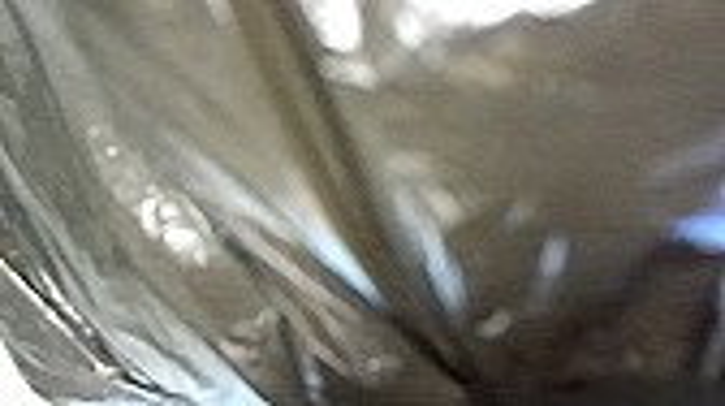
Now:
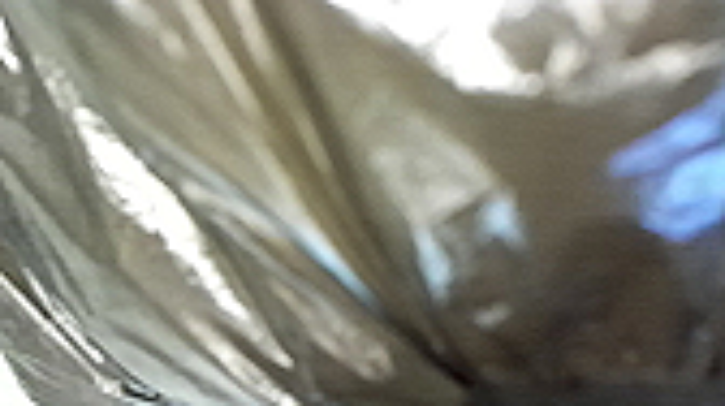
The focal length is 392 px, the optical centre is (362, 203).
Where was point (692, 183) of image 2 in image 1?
out of view
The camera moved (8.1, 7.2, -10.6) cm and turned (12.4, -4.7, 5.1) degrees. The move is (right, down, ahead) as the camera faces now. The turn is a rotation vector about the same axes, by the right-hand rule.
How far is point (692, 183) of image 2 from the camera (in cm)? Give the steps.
Same point in image 1: out of view, so can't triangulate
Depth ≈ 6.6 cm
